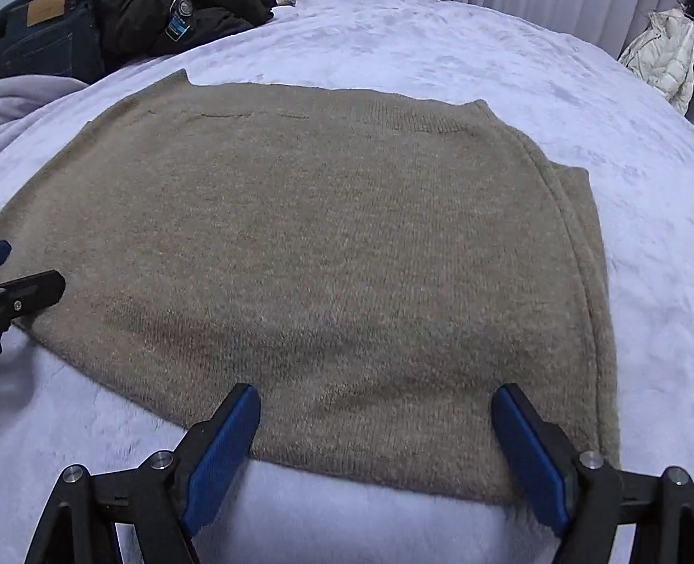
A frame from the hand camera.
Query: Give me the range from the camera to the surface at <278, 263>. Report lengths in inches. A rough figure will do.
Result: 6 inches.
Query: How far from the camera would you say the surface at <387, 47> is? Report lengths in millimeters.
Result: About 407 millimeters from the camera.
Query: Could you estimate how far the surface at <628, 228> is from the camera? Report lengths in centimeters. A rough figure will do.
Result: The camera is 17 centimeters from the surface at <628, 228>.
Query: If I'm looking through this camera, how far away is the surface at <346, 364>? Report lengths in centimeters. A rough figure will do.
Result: Roughly 11 centimeters.
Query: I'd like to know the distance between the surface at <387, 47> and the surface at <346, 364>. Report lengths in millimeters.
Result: Approximately 471 millimeters.
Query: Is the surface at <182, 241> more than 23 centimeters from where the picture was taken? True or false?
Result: false
